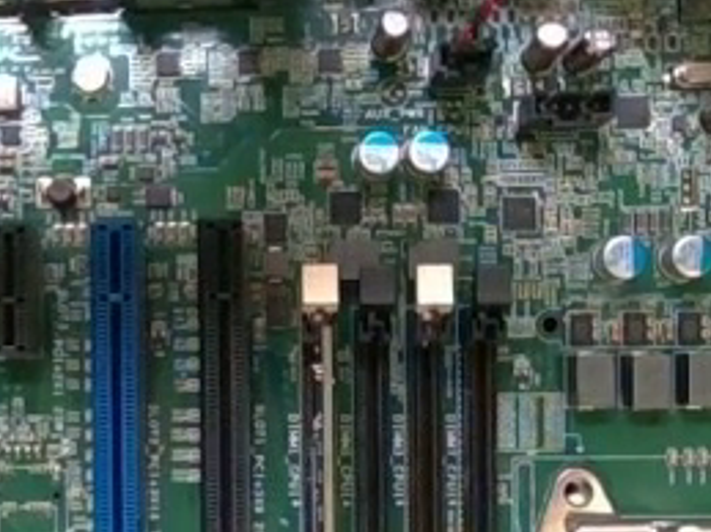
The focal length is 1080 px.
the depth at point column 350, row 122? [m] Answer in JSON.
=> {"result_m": 0.217}
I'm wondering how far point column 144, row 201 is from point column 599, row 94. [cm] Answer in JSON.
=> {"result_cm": 8.9}
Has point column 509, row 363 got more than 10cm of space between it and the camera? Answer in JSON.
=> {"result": true}
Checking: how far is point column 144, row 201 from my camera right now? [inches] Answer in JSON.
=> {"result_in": 8.3}
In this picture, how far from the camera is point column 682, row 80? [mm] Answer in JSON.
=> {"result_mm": 221}
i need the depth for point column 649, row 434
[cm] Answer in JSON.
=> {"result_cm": 21.6}
